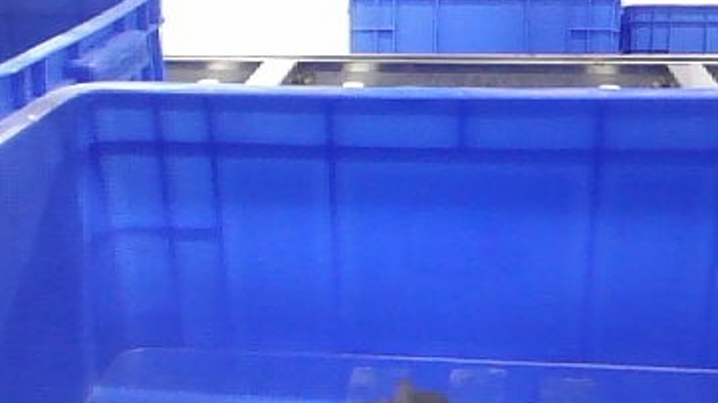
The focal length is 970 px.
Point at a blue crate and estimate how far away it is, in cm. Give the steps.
Pixel: (399, 16)
Edge pixels: (350, 14), (619, 14)
Span in pixels = 619 - 350 = 269 px
Real span ≈ 42.0 cm
Depth = focal length × real span / span in pixels = 970 × 42.0 / 269 = 151.4 cm
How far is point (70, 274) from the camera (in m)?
0.510
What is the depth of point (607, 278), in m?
0.524
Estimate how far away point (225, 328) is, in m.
0.559
